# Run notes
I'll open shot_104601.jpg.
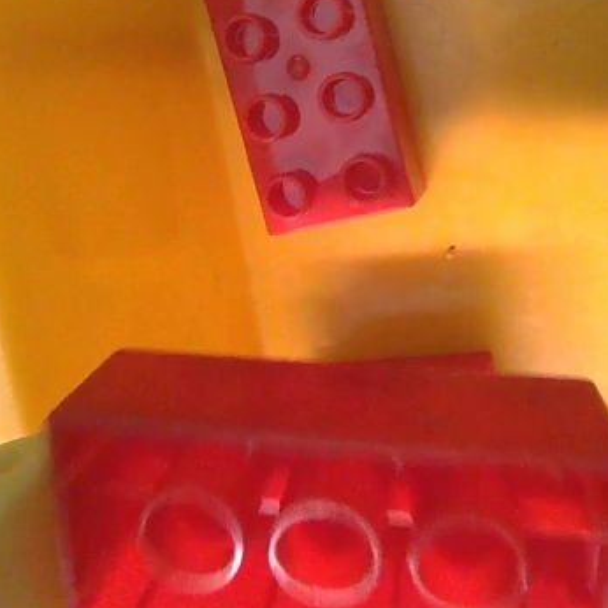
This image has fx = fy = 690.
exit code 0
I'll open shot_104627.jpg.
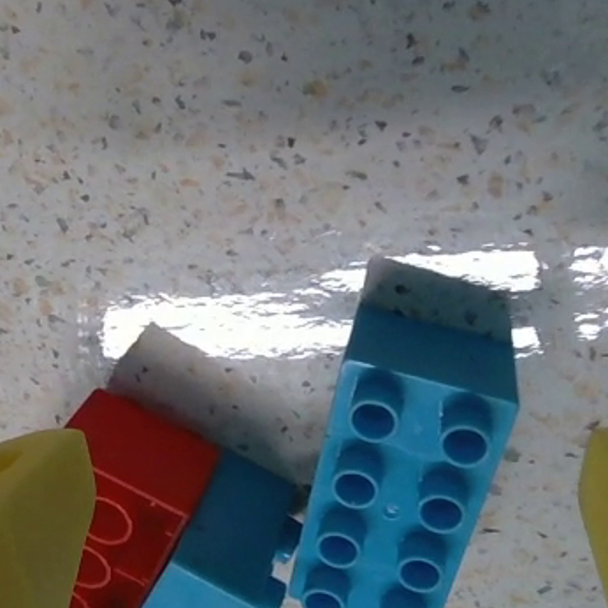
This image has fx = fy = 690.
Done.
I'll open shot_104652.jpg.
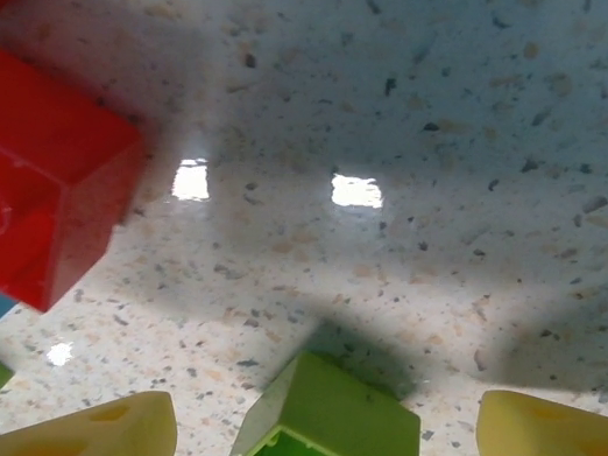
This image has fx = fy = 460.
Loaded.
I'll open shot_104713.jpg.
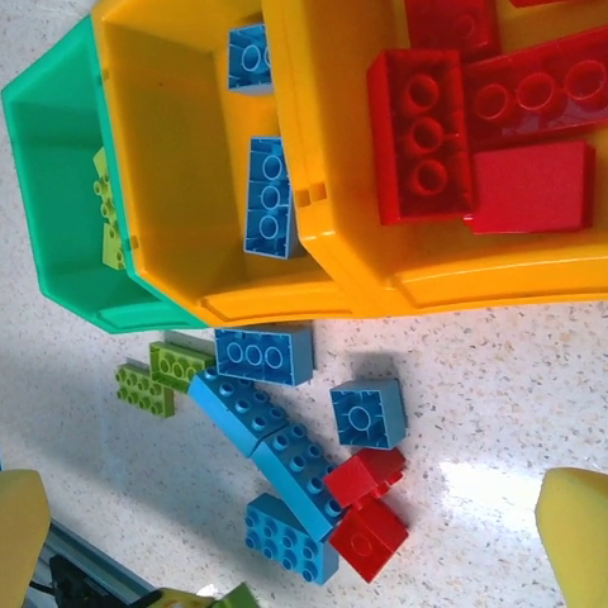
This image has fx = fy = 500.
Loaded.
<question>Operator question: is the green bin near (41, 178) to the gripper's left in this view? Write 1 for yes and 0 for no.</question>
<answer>1</answer>
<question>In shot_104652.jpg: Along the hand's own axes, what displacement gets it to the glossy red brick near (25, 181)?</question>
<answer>47 millimetres left, 50 millimetres up and 0 millimetres back.</answer>
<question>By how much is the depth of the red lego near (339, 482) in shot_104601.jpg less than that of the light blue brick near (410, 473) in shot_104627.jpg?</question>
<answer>56 millimetres.</answer>
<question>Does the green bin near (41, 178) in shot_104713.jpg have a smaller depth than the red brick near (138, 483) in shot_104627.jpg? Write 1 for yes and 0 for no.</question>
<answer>0</answer>
